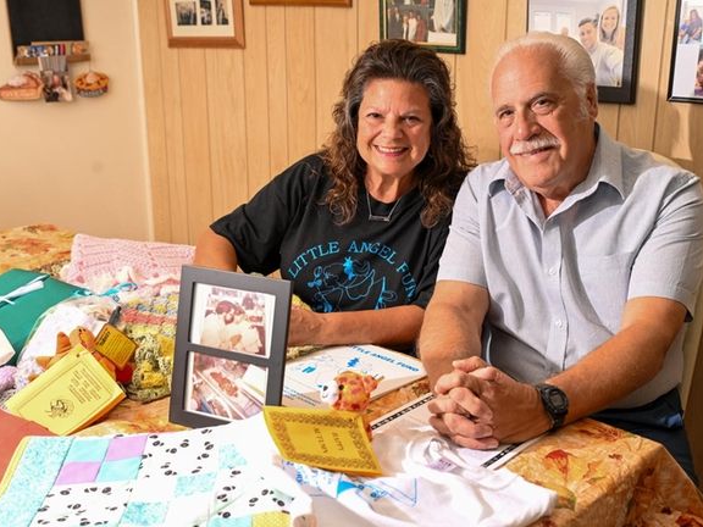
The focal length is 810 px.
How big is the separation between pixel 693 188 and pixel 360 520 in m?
0.90

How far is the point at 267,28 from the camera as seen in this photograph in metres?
2.79

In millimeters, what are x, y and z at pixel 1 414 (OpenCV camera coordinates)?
(-509, 219, 1183)

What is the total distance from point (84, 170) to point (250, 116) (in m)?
0.90

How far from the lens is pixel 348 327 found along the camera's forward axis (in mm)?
1502

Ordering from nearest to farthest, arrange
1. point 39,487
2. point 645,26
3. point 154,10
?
point 39,487 → point 645,26 → point 154,10

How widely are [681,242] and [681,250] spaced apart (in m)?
0.02

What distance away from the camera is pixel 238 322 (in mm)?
1110

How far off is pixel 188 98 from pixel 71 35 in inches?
21.1

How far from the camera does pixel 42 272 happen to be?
1.88 metres

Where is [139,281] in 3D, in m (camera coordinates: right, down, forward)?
(-0.47, 0.04, 1.79)

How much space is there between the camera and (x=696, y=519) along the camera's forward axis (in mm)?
1096

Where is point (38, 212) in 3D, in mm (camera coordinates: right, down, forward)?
(-1270, -206, 3295)

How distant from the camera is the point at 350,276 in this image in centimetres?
181

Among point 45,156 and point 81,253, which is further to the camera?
point 45,156

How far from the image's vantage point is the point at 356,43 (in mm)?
2529

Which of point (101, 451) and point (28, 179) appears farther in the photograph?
point (28, 179)

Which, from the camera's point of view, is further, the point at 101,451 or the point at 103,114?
the point at 103,114

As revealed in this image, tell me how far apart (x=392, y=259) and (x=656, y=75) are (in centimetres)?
76

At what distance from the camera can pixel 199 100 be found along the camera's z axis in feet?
10.3

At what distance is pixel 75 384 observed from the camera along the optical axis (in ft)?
4.01

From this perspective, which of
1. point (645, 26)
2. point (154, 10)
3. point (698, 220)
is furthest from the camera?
point (154, 10)

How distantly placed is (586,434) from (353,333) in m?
0.50
